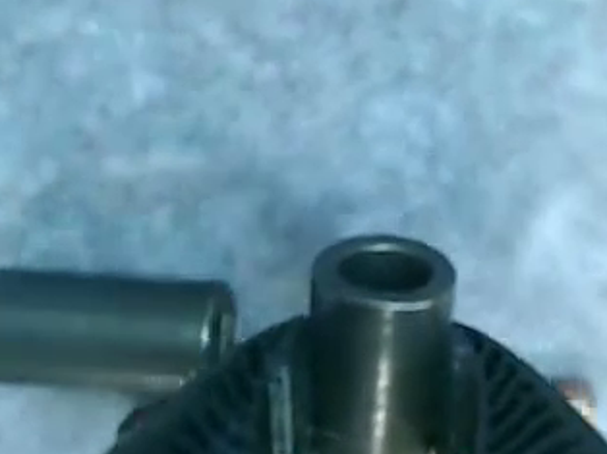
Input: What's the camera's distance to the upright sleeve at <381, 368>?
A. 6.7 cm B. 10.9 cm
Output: B
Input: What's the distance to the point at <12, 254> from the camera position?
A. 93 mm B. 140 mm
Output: B
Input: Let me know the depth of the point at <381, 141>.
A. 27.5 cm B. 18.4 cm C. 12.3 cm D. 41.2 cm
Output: C
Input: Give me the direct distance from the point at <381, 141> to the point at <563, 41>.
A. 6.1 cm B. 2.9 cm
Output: B
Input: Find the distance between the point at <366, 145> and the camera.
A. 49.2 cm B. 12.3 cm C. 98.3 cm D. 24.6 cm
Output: B
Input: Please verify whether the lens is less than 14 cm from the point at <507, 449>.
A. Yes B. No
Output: A
